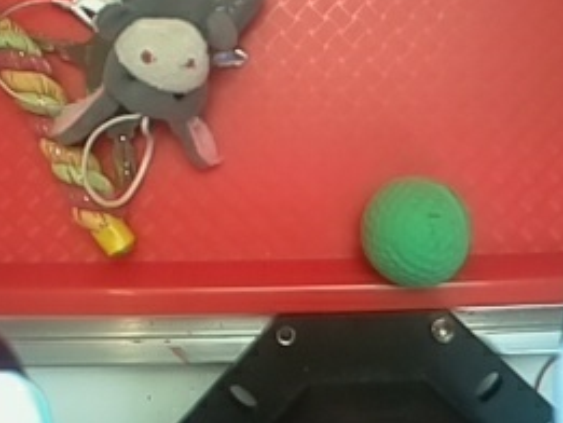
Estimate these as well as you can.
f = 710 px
Work out how far the green ball @ 415,227 is from the camera's viewpoint. Reply in plain English. -> From the viewpoint of this photo, the green ball @ 415,227 is 25.7 centimeters away.
If I'm looking through this camera, how far away is the surface at 55,247? Reply in plain English. -> The depth of the surface at 55,247 is 29.1 centimeters.
How long would a straight line from the surface at 55,247 to the green ball @ 415,227 be? Reply in plain English. -> distance from the surface at 55,247 to the green ball @ 415,227 is roughly 14.3 centimeters
If I'm looking through this camera, how far away is the surface at 91,124? Reply in plain English. -> The camera is separated from the surface at 91,124 by 26.6 centimeters.
I'd like the distance from the camera to the surface at 322,277. Reply in plain English. -> Measured from the camera, the surface at 322,277 is 27.7 centimeters away.
Not the pixel distance, the real one: how far is the surface at 115,406 from the surface at 175,357? Reply in plain English. -> The vector from the surface at 115,406 to the surface at 175,357 has a length of 3.2 centimeters.
Report the depth value at the surface at 188,115. Reply in plain English. -> The surface at 188,115 is at a depth of 26.2 centimeters.
